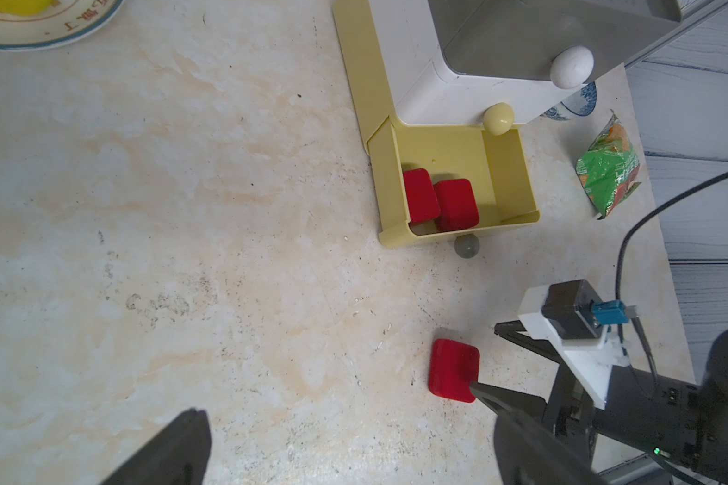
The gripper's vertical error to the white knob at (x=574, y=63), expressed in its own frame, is 94 millimetres up.
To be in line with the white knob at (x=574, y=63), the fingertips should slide 180 millimetres right.
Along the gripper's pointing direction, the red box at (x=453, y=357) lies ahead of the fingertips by 189 millimetres.
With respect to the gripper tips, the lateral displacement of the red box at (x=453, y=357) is 124 millimetres right.
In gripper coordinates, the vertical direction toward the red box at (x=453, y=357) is down.
